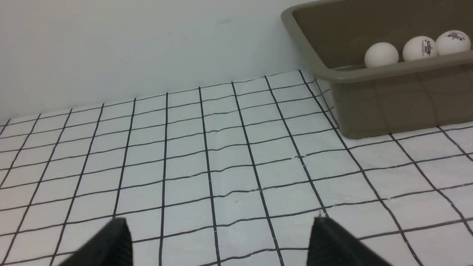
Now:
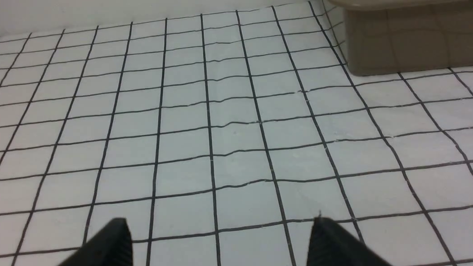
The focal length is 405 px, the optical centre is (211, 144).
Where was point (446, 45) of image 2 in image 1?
[431, 107]
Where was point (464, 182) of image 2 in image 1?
[463, 241]
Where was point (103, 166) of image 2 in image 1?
hidden
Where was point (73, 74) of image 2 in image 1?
[80, 151]
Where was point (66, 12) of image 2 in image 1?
[73, 93]
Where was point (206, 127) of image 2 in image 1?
[208, 197]
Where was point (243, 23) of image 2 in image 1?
[238, 93]
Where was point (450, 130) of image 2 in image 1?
[444, 189]
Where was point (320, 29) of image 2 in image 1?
[311, 95]
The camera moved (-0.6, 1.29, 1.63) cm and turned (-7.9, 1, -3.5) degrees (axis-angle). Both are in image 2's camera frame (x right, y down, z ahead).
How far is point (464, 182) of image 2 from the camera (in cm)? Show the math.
Match in image 1: (463, 241)
Lens distortion: small
With the camera's turn undone = (463, 241) rotated by (7.9, -1, 3.5) degrees = (443, 197)
Disparity in x = 443 - 464 = -21 px
Pixels from centre = 443 - 211 = 232 px
Depth = (focal length * move right - pixels from centre * move ahead) / disparity = (405 * (-0.6) - 232 * 1.63) / (-21) = (-243 - 378.16) / (-21) = -621.16 / (-21) = 29.6 cm
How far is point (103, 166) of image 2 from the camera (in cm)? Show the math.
Match in image 1: hidden, so can't triangulate
Depth by eye ~ 34.8 cm
